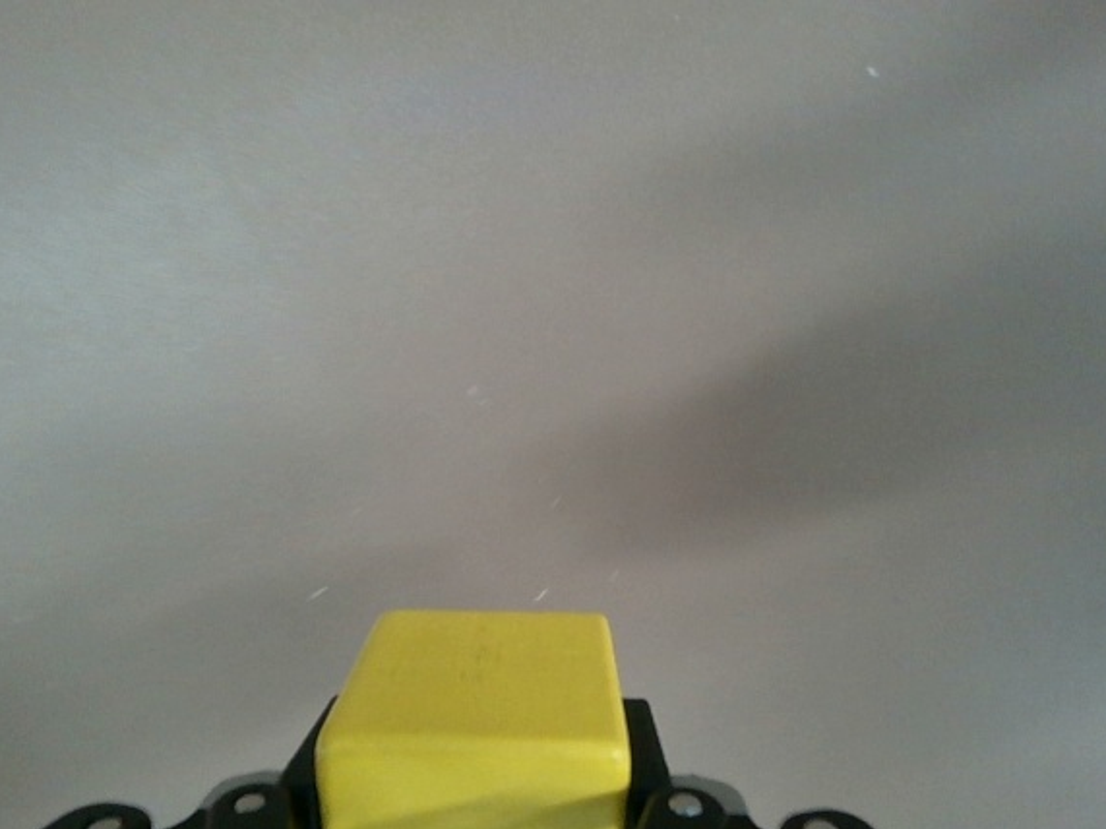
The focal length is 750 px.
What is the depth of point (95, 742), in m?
0.350
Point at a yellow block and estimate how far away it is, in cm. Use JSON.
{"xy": [471, 756], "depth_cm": 12.0}
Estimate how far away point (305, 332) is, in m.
0.279
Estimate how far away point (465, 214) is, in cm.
26.5
